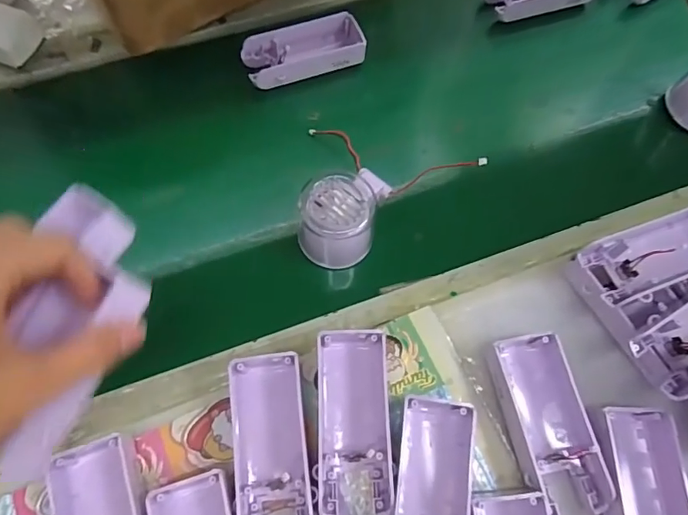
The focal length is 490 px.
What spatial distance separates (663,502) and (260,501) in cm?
25.1

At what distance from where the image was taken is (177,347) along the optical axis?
358 millimetres

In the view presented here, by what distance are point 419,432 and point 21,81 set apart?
0.45 metres

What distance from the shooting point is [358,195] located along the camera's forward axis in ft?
1.17

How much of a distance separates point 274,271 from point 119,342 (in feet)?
0.57

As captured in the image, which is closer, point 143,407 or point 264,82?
point 143,407

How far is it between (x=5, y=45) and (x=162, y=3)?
0.14m

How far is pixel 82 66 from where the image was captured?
1.481 feet

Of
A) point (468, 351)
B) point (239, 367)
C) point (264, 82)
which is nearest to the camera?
point (239, 367)

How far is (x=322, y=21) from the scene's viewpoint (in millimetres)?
458

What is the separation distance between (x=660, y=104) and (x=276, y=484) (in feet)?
1.55

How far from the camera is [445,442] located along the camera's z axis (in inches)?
12.16

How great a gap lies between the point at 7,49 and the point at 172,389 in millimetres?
323

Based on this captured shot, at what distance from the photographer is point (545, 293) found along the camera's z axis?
0.37 metres

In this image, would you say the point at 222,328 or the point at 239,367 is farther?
the point at 222,328

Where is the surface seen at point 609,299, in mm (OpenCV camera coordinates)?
(171, 28, 321)

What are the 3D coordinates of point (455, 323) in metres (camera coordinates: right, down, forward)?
(0.079, 0.048, 0.352)

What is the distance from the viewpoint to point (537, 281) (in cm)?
37.1

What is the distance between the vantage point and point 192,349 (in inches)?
14.35

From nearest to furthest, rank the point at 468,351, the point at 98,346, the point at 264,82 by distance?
the point at 98,346 → the point at 468,351 → the point at 264,82

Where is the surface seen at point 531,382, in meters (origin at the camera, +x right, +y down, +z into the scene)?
(0.129, 0.086, 0.340)

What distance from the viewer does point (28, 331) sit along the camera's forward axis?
0.24 meters

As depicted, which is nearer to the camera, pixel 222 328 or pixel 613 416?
pixel 613 416
